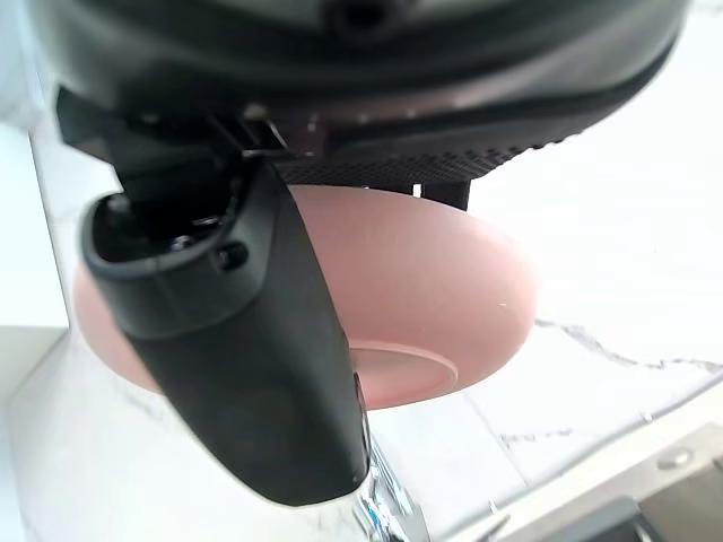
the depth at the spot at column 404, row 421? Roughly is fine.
I'd estimate 495 mm.

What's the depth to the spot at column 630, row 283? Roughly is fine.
407 mm.

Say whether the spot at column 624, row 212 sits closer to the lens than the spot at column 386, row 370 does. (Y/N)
N

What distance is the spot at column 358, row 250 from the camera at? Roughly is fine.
87 mm.

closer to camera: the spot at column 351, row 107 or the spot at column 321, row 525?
The spot at column 351, row 107 is the nearer one.

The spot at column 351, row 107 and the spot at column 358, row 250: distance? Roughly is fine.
Roughly 43 mm.

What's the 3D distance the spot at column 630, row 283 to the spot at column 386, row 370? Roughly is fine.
It's about 405 mm.

